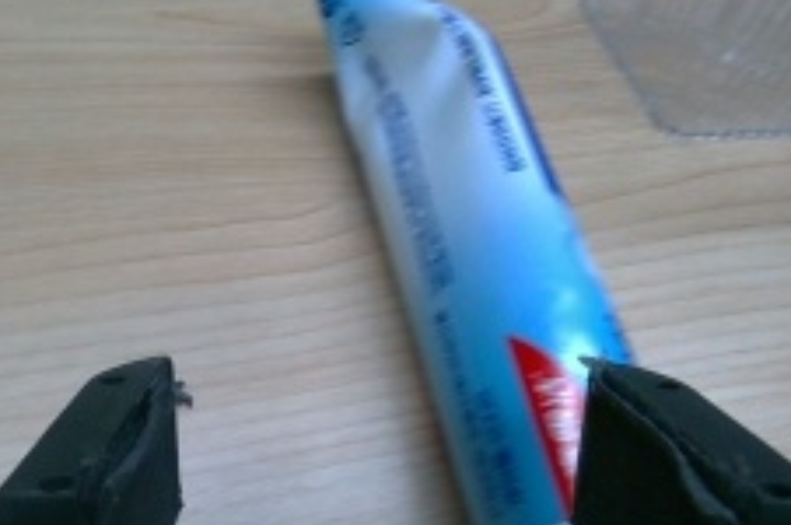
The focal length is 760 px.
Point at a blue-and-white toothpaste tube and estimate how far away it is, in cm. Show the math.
Position in the image: (502, 288)
Opposite edges: (423, 345), (600, 289)
Span in the image = sqrt((600 - 423)^2 + (345 - 289)^2) = 186 px
Physical span: about 3.7 cm
Distance from the camera = focal length * physical span / span in the image = 760 * 3.7 / 186 = 15.1 cm
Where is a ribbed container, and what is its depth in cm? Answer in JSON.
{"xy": [768, 43], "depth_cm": 21.3}
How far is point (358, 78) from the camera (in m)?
0.205
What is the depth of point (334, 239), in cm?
20.0
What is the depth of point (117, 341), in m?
0.175
